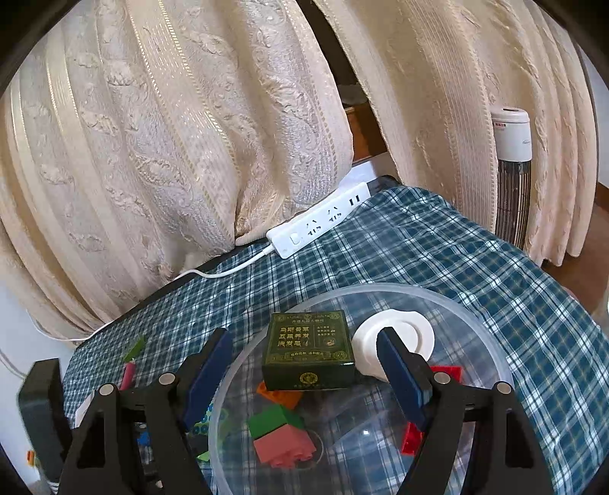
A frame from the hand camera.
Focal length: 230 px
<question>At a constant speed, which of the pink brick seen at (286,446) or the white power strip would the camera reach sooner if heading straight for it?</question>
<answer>The pink brick.</answer>
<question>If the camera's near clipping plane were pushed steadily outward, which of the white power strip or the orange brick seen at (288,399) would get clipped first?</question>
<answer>The orange brick.</answer>
